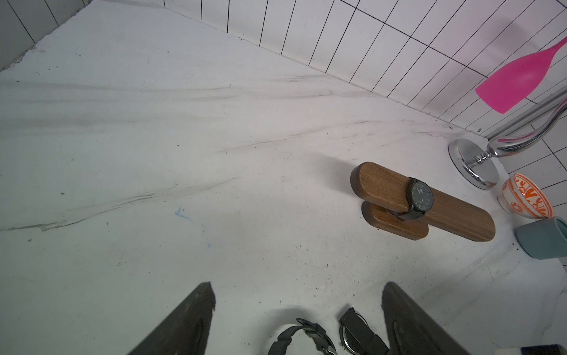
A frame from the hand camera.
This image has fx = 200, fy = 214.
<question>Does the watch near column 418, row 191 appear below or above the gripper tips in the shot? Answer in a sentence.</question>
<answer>In the shot, the watch near column 418, row 191 is above the gripper tips.</answer>
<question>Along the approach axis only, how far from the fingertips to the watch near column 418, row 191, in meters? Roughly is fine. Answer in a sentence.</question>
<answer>Depth-wise, along the approach, the watch near column 418, row 191 lies in front of the fingers by 0.17 meters.</answer>
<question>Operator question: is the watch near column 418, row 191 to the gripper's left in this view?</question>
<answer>Nope</answer>
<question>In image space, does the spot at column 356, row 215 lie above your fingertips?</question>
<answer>Yep.</answer>
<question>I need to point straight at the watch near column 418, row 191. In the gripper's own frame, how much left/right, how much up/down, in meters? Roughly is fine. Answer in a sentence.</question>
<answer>Aligning the claw with the watch near column 418, row 191 in the gripper's own frame takes 0.17 meters right and 0.05 meters down.</answer>
